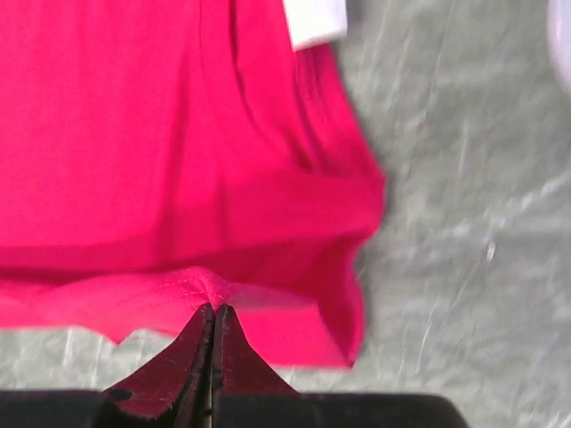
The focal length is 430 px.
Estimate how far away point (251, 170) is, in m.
0.269
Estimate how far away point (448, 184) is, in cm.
24.0
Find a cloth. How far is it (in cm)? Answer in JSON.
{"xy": [106, 166], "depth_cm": 29.9}
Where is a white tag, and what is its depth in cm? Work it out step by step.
Location: (314, 21)
Endpoints: (288, 24), (346, 24)
Apparent size = 346 − 288 = 58 px
Physical size ≈ 2.9 cm
Depth = focal length × physical size ÷ apparent size = 430 × 2.9 ÷ 58 = 21.5 cm
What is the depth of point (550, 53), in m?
0.210
